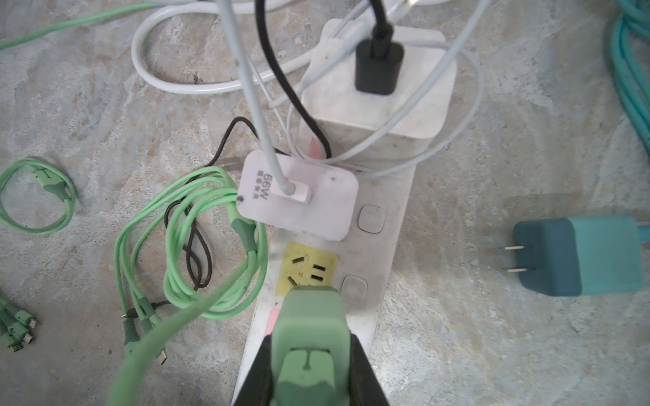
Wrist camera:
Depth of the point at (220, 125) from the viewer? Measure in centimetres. Depth: 19.4 cm.
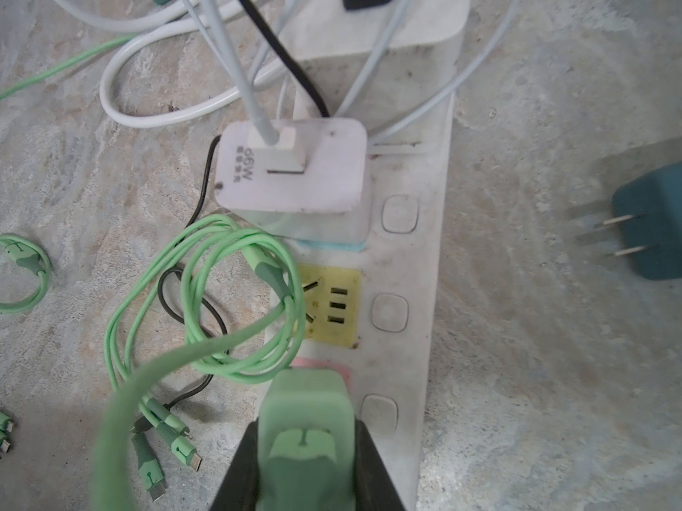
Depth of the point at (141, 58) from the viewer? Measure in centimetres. Depth: 22.1 cm.
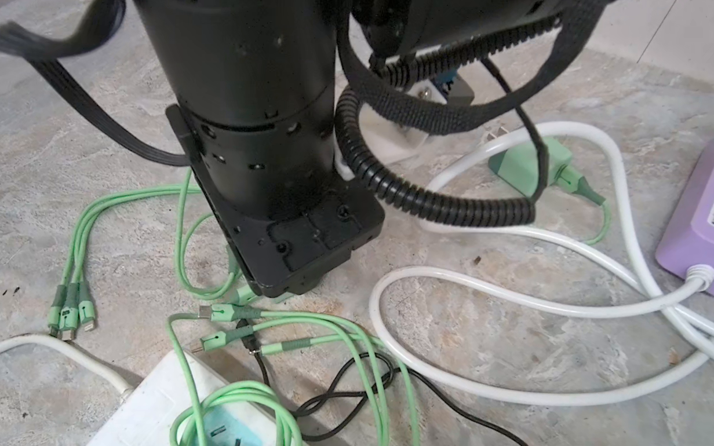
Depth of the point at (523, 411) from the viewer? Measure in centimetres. Depth: 22.9 cm.
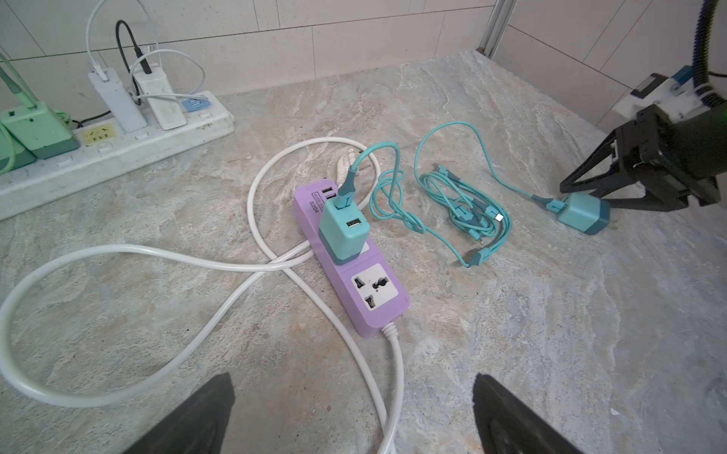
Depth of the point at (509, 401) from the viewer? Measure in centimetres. Depth: 7.4 cm.
